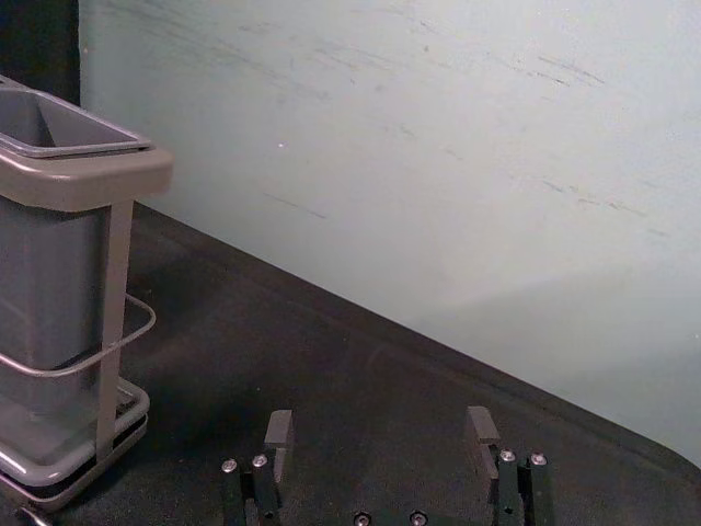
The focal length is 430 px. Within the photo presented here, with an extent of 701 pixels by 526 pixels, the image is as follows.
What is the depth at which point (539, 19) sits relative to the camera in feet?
1.823

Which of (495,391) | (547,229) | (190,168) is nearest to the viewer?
(495,391)

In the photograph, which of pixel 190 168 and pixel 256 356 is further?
pixel 190 168

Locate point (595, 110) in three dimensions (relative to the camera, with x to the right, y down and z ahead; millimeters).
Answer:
(329, -206, 574)

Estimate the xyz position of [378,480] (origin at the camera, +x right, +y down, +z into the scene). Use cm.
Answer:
(1.8, 13.7, 27.2)

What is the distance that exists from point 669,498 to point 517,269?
393 millimetres

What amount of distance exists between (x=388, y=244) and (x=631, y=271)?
36.8 centimetres

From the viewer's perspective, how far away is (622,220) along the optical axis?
0.612m

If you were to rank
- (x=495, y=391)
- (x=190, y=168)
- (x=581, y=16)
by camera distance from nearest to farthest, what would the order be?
1. (x=495, y=391)
2. (x=581, y=16)
3. (x=190, y=168)

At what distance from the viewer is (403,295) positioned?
760 mm

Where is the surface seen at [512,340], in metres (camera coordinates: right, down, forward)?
(0.275, 0.129, 0.729)

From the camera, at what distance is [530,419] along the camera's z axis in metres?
0.354

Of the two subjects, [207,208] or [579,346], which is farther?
[207,208]

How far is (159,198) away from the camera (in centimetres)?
84.1

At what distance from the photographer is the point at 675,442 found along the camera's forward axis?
0.708 metres

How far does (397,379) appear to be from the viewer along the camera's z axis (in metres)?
0.354

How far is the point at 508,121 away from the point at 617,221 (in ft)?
0.699

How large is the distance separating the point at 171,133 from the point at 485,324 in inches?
25.77

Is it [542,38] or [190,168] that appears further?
[190,168]

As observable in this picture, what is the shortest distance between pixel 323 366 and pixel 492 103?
46.4 centimetres

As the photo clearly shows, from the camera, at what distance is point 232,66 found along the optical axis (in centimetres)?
70.2

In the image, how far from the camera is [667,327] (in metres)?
0.646

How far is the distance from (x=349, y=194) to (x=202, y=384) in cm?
48.2
